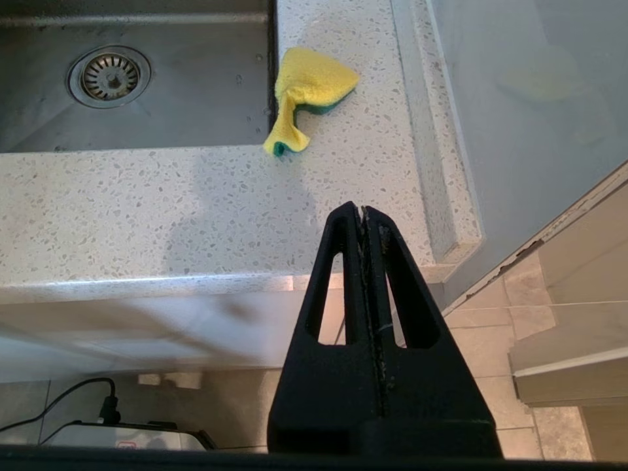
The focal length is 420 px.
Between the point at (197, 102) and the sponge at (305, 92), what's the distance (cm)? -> 33.4
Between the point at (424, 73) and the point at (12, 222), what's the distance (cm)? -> 32.3
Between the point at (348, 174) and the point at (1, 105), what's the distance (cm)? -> 55.9
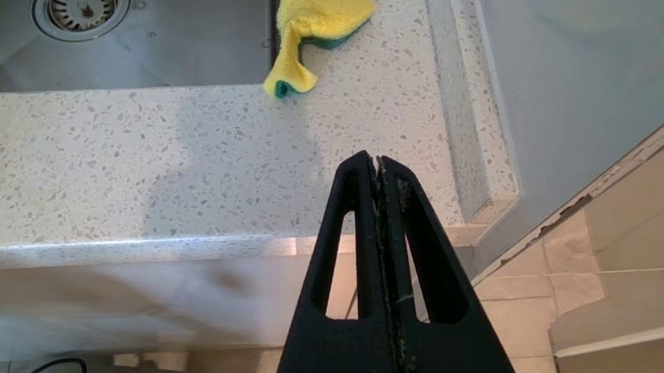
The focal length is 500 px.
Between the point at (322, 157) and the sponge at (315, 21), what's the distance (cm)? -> 9.0
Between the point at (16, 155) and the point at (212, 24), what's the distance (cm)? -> 35.5
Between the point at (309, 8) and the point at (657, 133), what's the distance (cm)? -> 22.1
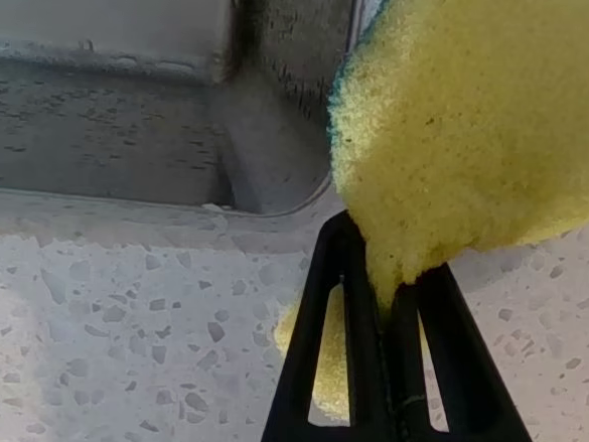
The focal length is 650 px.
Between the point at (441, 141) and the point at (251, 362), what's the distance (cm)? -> 6.5
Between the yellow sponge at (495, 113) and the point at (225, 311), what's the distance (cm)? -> 6.8
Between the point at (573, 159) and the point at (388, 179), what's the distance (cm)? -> 3.5
